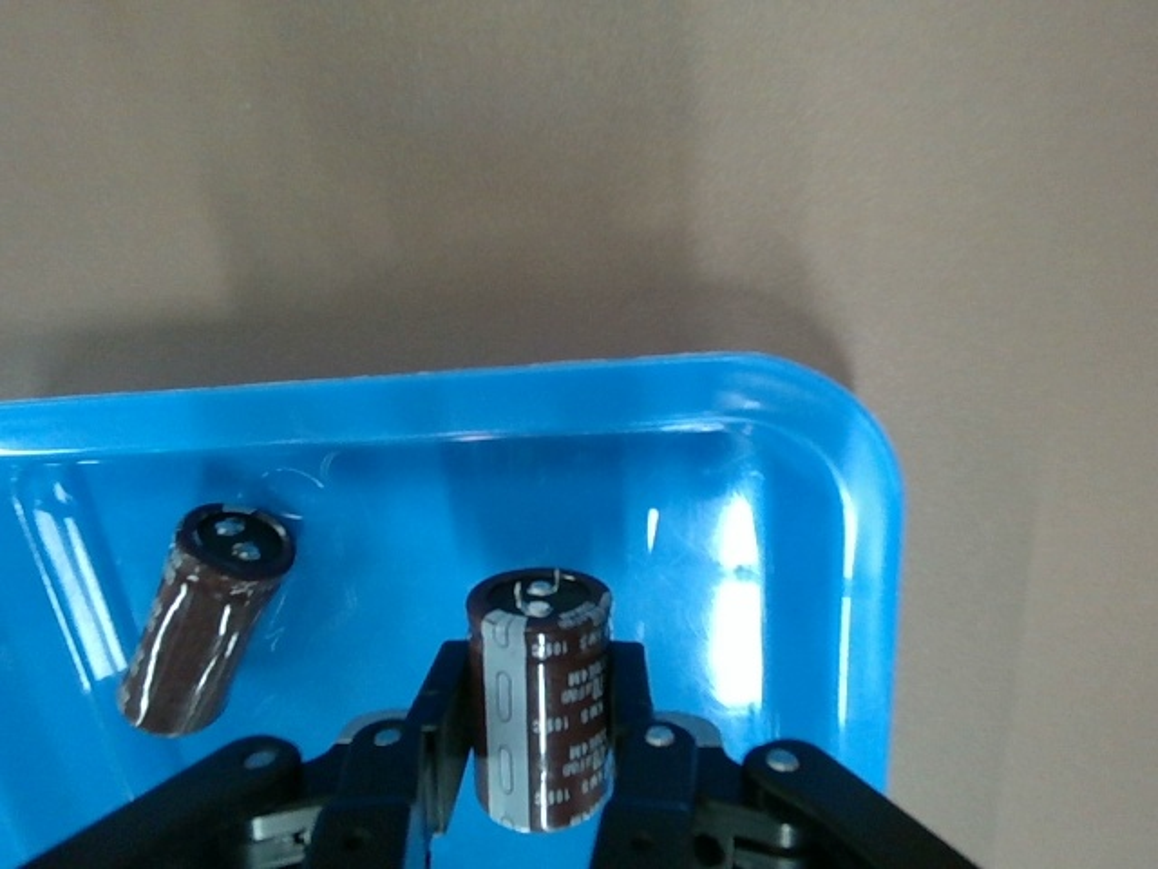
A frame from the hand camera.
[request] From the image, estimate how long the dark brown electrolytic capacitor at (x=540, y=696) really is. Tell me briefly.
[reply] Roughly 5.1 centimetres.
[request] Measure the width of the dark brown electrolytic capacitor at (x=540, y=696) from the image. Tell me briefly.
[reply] About 2.7 centimetres across.
